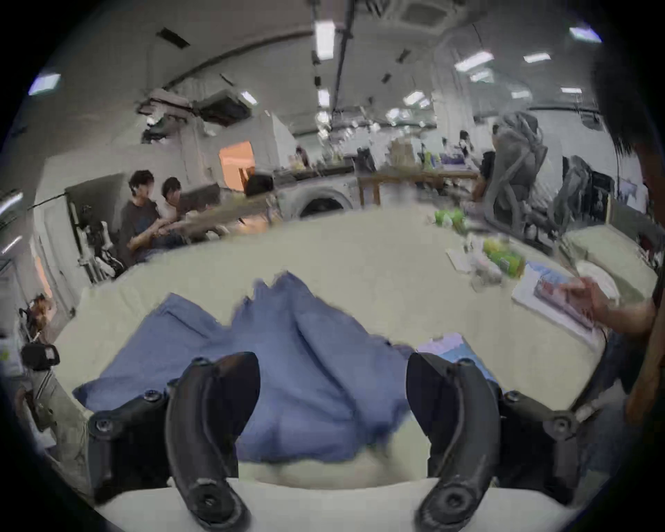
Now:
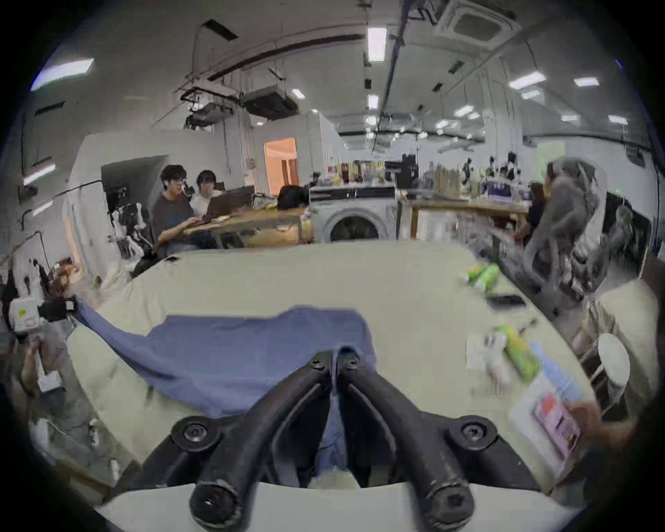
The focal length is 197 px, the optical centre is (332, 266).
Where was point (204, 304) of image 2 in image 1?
[186, 282]
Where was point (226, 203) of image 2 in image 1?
[194, 202]
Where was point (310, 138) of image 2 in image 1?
[265, 139]
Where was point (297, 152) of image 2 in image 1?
[254, 156]
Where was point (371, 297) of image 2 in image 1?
[350, 241]
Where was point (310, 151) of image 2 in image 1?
[266, 153]
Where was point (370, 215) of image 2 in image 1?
[334, 193]
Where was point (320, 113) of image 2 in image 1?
[273, 114]
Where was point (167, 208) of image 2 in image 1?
[136, 214]
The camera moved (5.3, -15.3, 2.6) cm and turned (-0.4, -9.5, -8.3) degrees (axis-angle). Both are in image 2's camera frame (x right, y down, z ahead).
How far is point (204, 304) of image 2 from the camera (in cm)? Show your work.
Match in image 1: (186, 282)
Lens distortion: too large to triangulate
Estimated depth: about 61.1 cm
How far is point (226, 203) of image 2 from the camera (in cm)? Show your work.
Match in image 1: (194, 202)
Lens distortion: too large to triangulate
Estimated depth: about 130.9 cm
